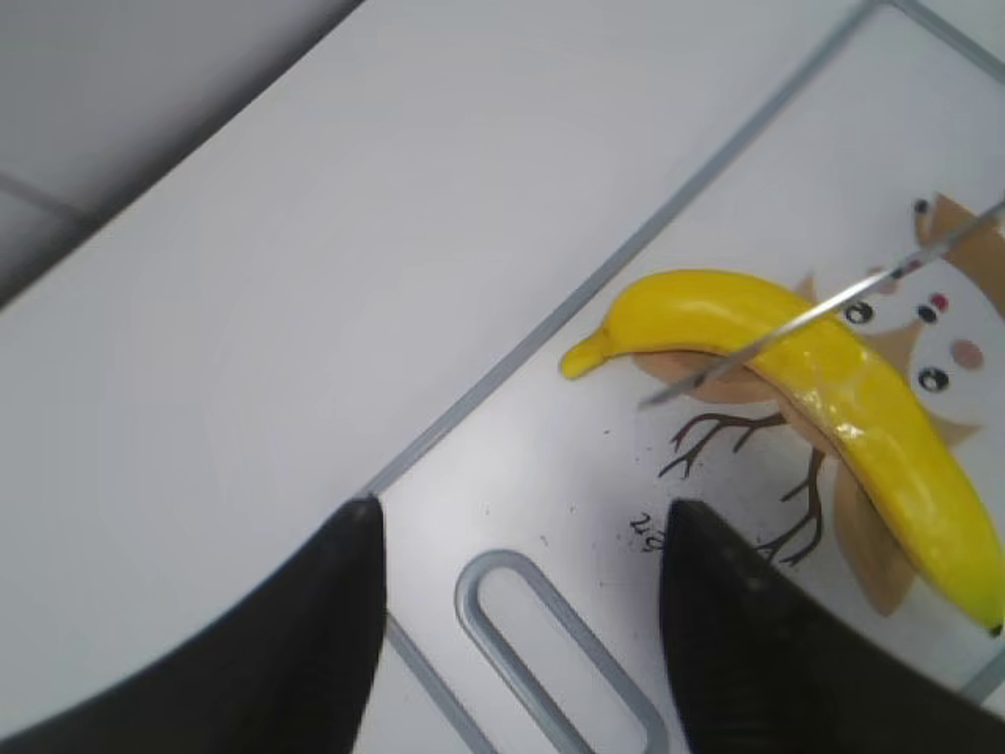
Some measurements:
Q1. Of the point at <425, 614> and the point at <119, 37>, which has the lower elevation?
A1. point at <425, 614>

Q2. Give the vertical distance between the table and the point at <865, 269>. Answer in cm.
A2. 0.0

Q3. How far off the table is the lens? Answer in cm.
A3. 33.9

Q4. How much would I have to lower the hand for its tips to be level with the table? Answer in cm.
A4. 21.5

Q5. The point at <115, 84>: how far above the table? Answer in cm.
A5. 3.5

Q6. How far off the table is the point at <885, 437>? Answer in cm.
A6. 3.2

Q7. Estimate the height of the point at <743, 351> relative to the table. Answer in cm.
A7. 3.0

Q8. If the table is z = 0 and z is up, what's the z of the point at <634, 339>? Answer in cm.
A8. 2.3

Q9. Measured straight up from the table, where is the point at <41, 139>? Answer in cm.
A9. 3.9

